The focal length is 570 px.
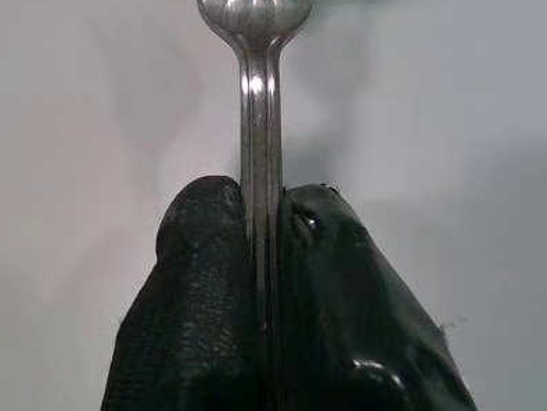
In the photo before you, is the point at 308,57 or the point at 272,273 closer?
the point at 272,273

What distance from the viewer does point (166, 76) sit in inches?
7.16

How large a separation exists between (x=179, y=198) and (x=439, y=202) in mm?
82

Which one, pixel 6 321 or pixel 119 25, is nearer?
pixel 6 321

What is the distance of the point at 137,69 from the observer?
0.18 metres

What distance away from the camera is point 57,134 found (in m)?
0.17

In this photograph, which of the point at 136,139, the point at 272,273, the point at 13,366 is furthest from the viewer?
the point at 136,139

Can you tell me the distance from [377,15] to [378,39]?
1.3 centimetres

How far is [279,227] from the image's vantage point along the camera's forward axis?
3.51 inches

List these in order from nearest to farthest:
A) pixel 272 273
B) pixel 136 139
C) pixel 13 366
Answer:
pixel 272 273
pixel 13 366
pixel 136 139

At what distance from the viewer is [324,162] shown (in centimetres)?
15.9

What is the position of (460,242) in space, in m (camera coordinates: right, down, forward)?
(0.045, 0.009, 0.143)

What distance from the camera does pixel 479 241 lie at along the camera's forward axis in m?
0.14

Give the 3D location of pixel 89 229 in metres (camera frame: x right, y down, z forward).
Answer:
(-0.050, 0.007, 0.150)

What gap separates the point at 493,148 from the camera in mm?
160

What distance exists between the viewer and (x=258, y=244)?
0.09m

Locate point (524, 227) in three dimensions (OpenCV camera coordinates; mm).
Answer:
(61, 5, 145)

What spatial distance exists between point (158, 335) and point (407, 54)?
0.15m

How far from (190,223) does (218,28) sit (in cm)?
5.2

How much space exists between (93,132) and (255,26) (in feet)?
0.26

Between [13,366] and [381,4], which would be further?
[381,4]

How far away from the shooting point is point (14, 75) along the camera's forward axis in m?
0.19

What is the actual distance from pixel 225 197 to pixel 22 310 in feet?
0.26
